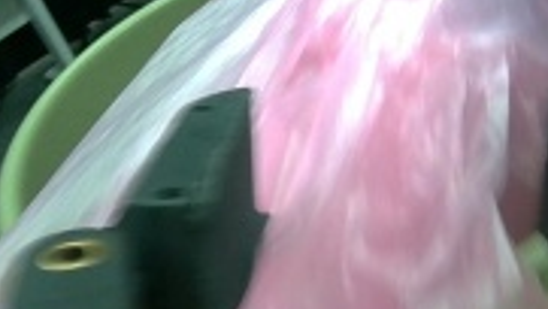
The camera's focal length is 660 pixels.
(1) Depth reading at the point at x=125, y=265? [cm] Format: JSON
Solution: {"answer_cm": 7.4}
(2) What's the range from the camera to the point at x=198, y=162? [cm] Format: JSON
Solution: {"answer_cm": 8.9}
(3) What's the camera depth reading for the point at x=183, y=231? [cm] Format: JSON
Solution: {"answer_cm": 8.0}
(4) Quick one: depth of the point at x=74, y=19? [cm] Format: JSON
Solution: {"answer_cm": 229.1}
(5) What's the range from the camera to the point at x=31, y=189? [cm] Format: JSON
Solution: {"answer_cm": 21.4}
